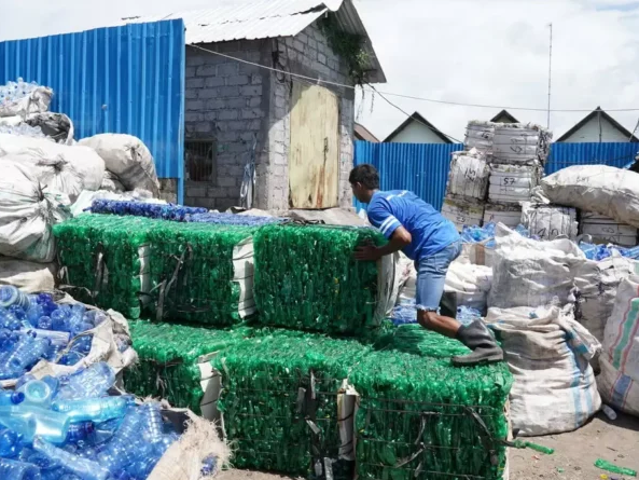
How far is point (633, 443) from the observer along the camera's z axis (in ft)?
14.0

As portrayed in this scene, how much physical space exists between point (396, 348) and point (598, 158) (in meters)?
11.5

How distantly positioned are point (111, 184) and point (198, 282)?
307cm

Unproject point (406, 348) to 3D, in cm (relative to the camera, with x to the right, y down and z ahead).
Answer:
(53, 66, 380)

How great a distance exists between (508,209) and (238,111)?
4.54 m

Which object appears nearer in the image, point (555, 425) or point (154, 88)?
point (555, 425)

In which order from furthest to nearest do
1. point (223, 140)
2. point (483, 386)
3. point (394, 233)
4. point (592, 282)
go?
1. point (223, 140)
2. point (592, 282)
3. point (394, 233)
4. point (483, 386)

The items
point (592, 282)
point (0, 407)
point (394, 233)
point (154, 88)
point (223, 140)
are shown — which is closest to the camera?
point (0, 407)

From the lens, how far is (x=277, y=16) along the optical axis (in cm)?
1012

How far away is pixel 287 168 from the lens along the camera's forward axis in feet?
33.7

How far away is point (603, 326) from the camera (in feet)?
17.3

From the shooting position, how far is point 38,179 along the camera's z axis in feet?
15.6

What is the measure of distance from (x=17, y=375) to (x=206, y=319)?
1.46 m

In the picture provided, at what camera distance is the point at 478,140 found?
36.1 ft

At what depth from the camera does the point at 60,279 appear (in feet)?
15.1

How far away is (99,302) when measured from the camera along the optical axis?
4441 mm

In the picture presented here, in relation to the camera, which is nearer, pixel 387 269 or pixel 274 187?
pixel 387 269

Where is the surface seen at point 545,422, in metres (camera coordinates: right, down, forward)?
(1.55, 1.25, 4.31)

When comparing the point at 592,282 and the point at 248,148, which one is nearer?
the point at 592,282

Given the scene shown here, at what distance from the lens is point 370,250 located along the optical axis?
3.87 metres

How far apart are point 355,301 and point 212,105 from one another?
669 cm

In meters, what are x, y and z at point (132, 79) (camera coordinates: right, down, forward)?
(-2.57, -2.20, 8.45)

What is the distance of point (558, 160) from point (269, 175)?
738 cm
